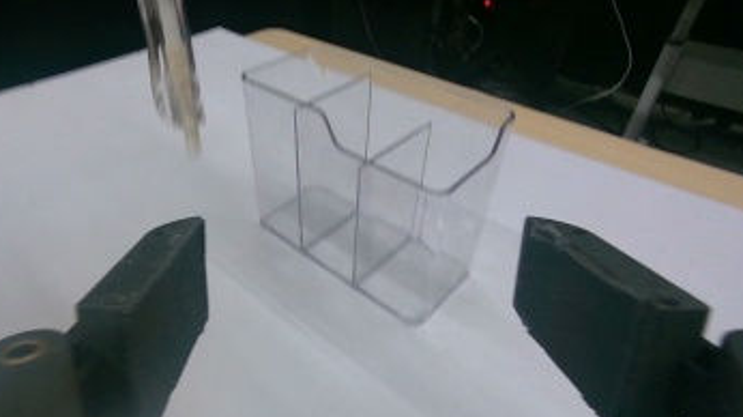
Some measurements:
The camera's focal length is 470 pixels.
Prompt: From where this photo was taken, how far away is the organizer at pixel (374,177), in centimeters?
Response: Roughly 20.5 cm.

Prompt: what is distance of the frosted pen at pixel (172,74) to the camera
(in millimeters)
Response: Roughly 156 mm.

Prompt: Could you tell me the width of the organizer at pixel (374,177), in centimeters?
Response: Roughly 13.0 cm.

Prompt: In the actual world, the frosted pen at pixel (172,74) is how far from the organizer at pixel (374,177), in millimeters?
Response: Roughly 93 mm.

